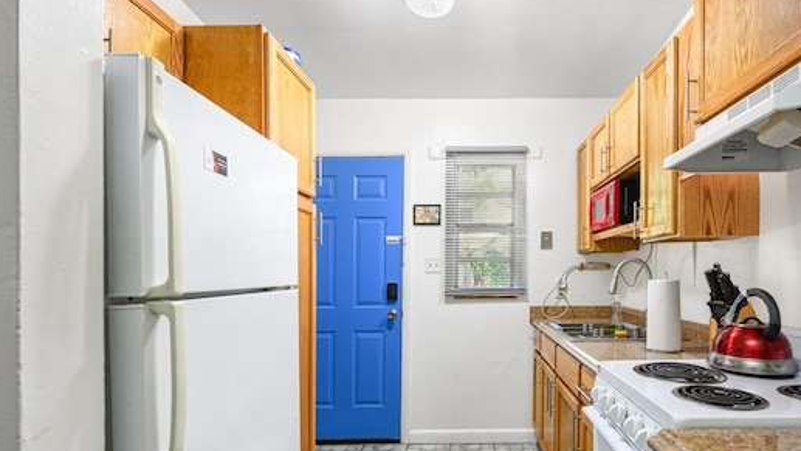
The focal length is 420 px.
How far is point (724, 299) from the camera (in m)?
1.560
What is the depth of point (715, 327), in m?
1.549
